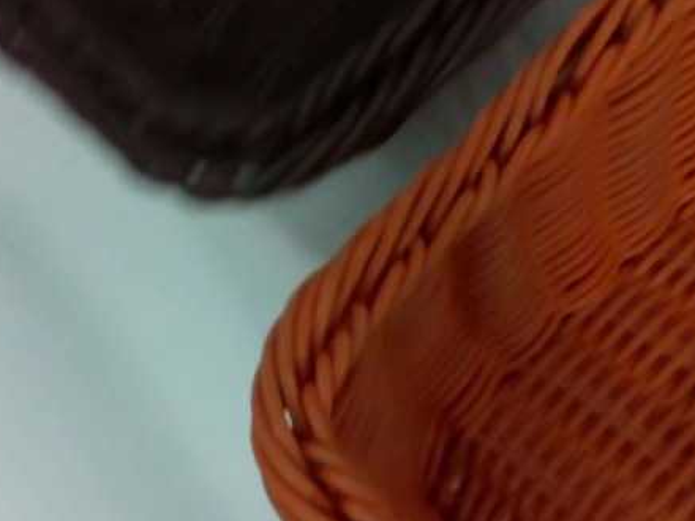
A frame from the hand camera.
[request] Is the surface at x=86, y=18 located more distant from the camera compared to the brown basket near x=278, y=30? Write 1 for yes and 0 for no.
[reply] 0
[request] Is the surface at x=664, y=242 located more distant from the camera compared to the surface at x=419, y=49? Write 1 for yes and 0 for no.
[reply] 1
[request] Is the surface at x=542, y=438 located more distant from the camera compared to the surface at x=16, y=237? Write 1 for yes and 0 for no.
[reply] 0
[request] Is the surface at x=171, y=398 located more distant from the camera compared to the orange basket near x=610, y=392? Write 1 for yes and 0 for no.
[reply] 1
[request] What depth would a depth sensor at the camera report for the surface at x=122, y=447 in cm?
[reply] Approximately 27 cm
